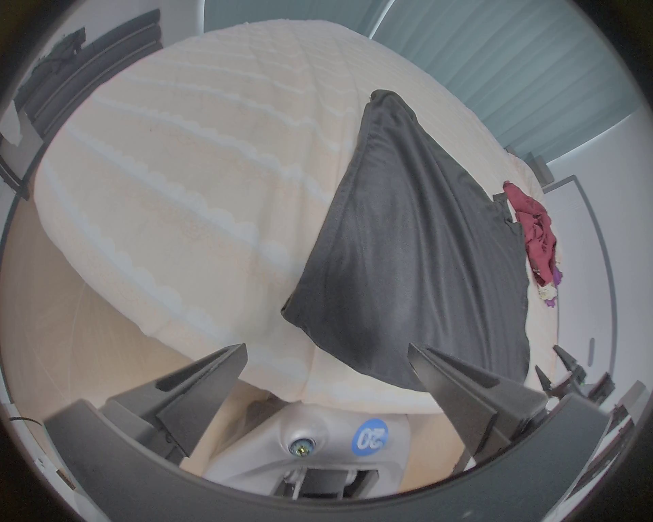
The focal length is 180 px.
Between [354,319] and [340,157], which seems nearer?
[354,319]

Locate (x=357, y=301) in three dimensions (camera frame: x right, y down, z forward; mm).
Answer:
(27, 35, 146)

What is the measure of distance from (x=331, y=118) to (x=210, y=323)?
10.77 inches

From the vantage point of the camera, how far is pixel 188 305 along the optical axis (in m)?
0.109

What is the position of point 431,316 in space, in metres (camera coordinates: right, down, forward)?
(0.115, 0.061, 0.170)

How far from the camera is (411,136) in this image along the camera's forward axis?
23.9cm

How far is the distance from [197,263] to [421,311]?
211 mm

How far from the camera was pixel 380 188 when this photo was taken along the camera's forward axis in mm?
185

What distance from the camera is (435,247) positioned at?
195 millimetres

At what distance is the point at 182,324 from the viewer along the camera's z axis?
10.7 cm

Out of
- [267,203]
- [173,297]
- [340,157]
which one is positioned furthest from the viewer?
[340,157]

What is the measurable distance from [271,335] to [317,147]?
0.632 feet

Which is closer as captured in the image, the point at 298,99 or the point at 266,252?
the point at 266,252

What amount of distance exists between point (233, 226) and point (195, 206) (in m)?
0.041

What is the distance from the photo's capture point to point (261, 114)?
16.8cm

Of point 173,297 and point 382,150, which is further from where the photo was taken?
point 382,150

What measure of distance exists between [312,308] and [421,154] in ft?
0.924

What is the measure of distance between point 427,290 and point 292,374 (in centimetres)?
15.8

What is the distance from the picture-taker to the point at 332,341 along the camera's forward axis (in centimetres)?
13.3

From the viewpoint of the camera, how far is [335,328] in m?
0.135

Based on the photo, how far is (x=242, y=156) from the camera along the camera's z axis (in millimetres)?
148

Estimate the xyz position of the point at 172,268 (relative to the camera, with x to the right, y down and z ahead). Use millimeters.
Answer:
(-118, 6, 110)

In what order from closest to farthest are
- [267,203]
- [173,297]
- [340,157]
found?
[173,297] < [267,203] < [340,157]
